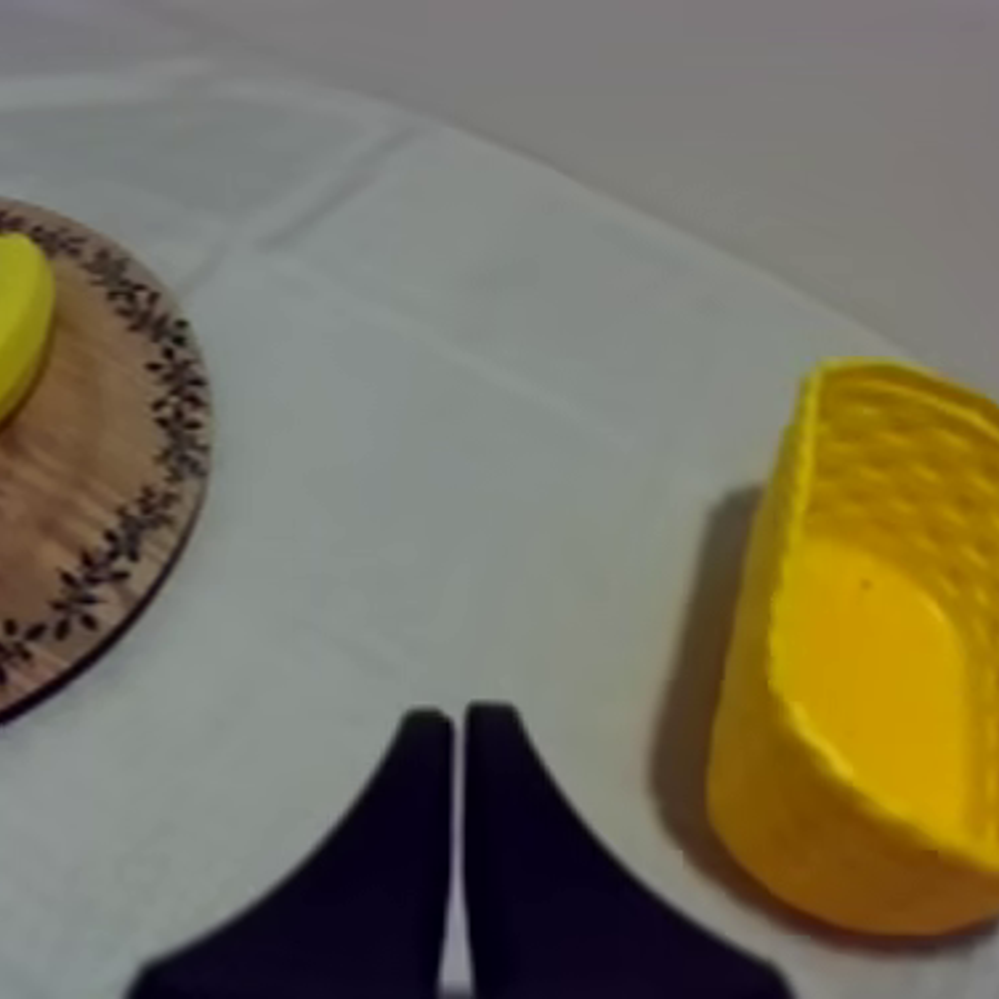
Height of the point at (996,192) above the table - 11.6 cm
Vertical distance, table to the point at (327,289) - 0.0 cm
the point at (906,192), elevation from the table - 8.7 cm
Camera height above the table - 32.5 cm
